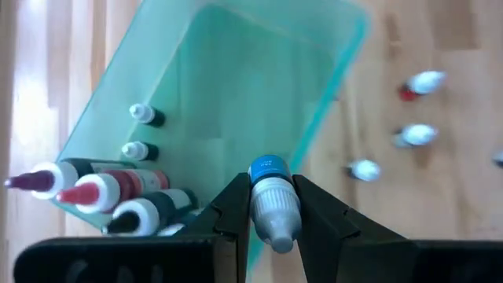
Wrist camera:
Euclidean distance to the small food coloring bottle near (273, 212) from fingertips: 31 mm
